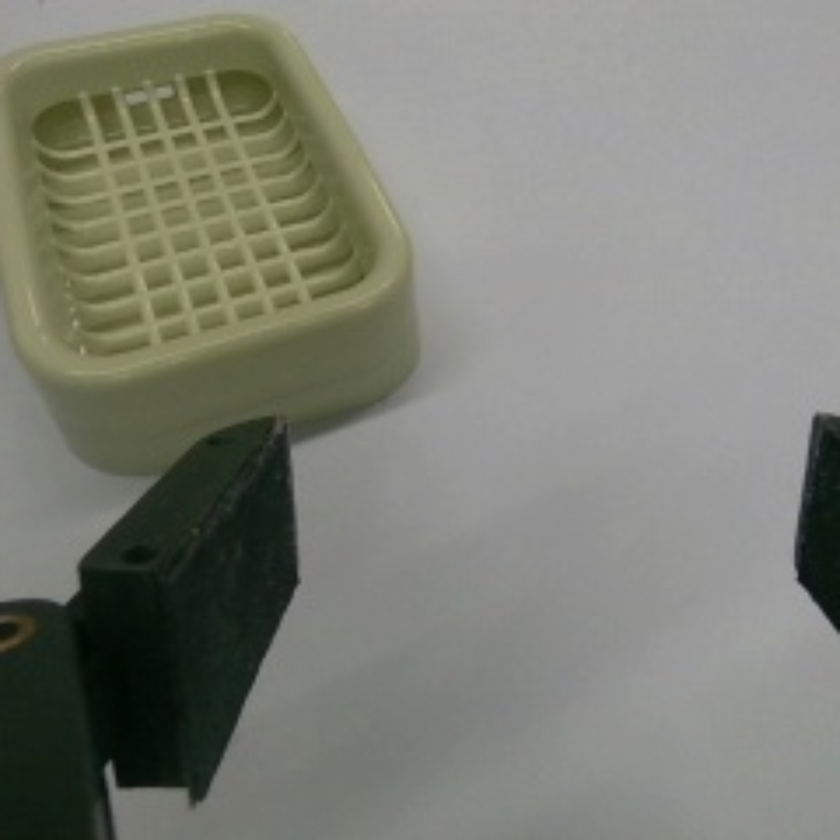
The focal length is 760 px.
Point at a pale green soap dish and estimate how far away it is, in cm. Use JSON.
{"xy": [204, 253], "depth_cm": 18.4}
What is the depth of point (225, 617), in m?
0.077
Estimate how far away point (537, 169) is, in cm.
23.5
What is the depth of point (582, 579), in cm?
16.2
